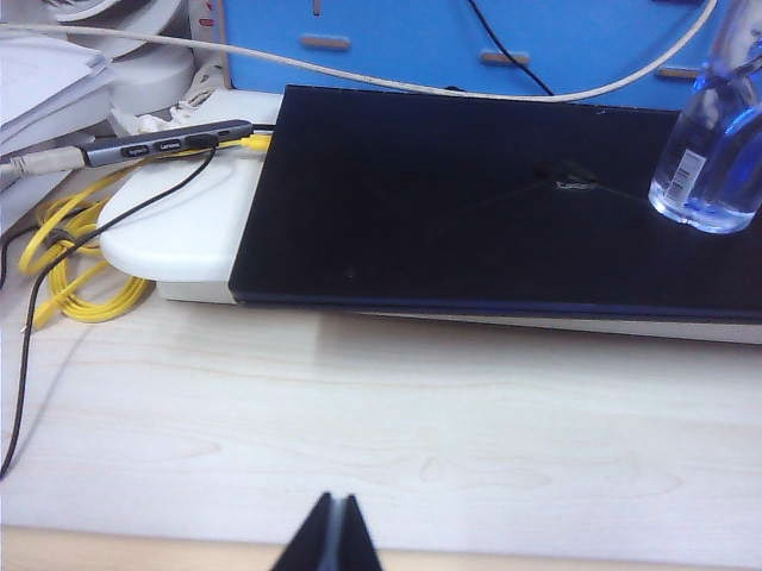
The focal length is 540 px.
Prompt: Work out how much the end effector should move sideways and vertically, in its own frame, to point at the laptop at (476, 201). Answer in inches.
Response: right: 2.2 in, down: 1.0 in

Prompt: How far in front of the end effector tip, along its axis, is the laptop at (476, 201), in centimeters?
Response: 22.2 cm

